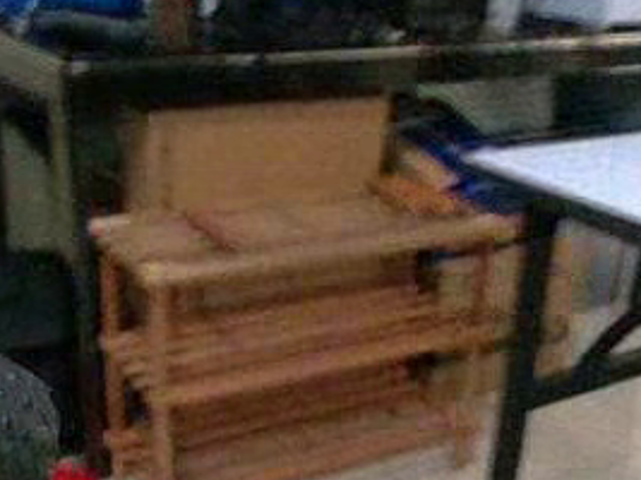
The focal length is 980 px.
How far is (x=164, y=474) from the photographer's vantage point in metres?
1.294

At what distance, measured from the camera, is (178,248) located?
1280 mm

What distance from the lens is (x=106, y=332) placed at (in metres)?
1.400

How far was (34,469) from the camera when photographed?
96mm

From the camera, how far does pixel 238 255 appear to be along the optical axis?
49.70 inches

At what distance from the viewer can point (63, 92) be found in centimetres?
132.7

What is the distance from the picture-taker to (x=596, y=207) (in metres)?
0.787
